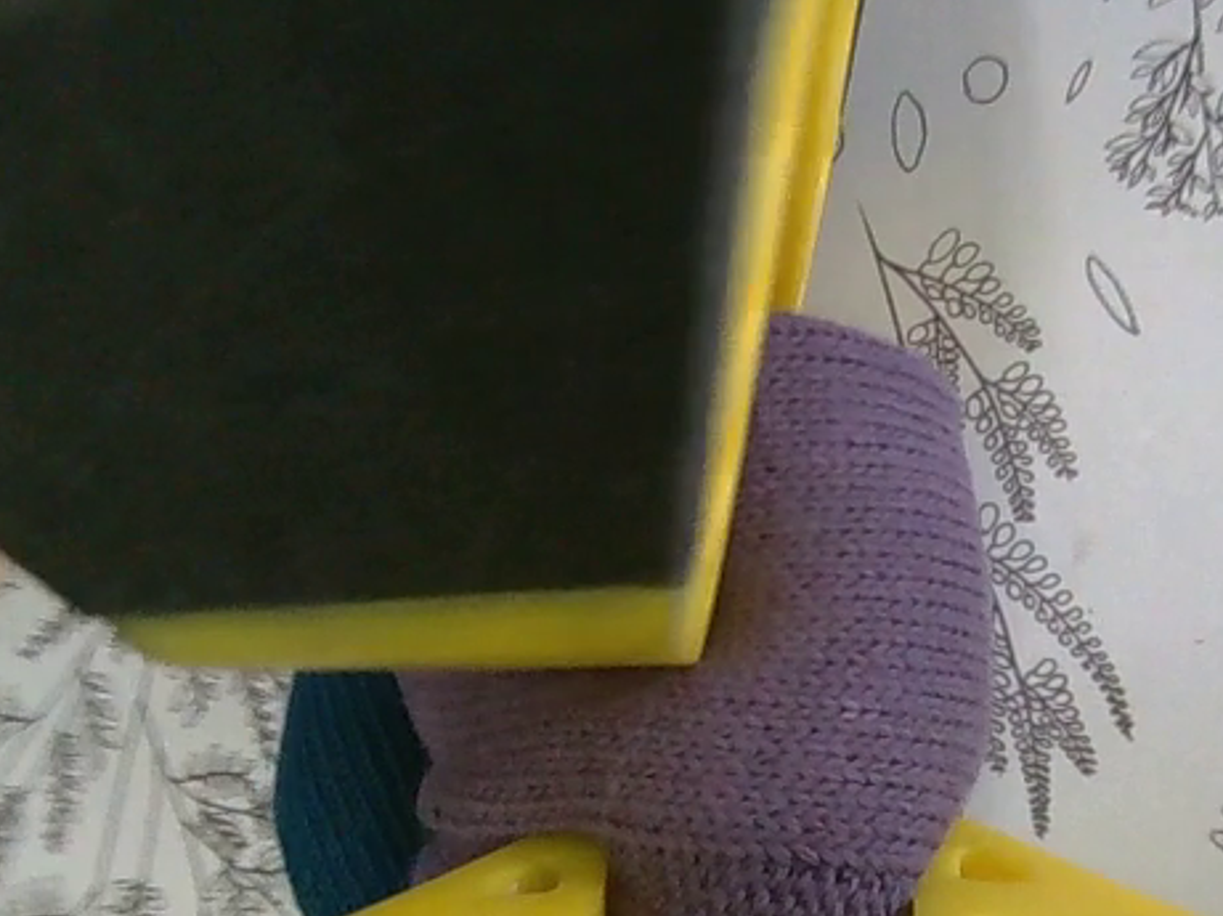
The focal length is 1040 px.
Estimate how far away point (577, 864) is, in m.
0.08
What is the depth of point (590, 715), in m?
0.09
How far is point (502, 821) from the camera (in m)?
0.09
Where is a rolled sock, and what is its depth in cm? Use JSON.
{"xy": [794, 657], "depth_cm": 8.1}
